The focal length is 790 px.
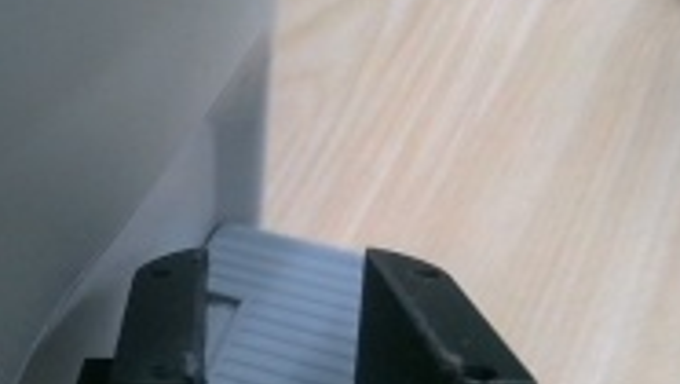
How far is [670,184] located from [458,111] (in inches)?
2.15

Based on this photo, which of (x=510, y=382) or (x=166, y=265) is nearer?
(x=510, y=382)

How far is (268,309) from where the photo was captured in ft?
0.41

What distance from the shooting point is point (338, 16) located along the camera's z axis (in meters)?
0.26

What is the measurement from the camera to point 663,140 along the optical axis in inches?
8.63

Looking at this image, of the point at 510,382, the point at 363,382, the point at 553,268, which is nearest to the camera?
the point at 510,382

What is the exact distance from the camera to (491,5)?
26.7cm

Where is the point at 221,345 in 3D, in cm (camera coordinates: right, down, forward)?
(-1.9, 2.4, 12.0)

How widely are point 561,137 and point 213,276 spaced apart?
4.70 inches

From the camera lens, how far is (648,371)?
165 mm

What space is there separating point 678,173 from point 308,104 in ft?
0.31

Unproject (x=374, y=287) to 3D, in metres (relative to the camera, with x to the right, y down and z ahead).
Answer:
(0.004, 0.012, 0.096)

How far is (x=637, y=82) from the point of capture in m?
0.24

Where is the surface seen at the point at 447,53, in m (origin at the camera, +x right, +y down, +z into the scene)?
(0.030, -0.040, 0.245)

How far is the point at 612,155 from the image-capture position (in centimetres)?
21.4

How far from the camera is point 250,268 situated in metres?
0.13

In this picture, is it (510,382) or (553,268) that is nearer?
(510,382)

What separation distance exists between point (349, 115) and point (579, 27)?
0.08 meters

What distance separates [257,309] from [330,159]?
87 millimetres

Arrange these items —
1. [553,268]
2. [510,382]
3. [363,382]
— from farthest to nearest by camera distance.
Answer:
1. [553,268]
2. [363,382]
3. [510,382]

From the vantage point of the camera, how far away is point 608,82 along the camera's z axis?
237 mm

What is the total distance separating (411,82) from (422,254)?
67mm

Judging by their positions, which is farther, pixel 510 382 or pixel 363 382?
pixel 363 382
